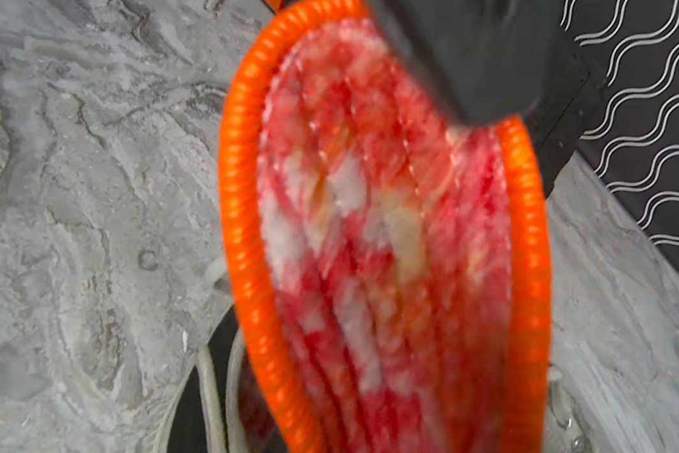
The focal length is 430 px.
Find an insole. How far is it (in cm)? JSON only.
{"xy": [385, 229], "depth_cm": 9.0}
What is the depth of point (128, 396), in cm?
23.4
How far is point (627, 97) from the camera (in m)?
0.523
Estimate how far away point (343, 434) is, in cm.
8.6
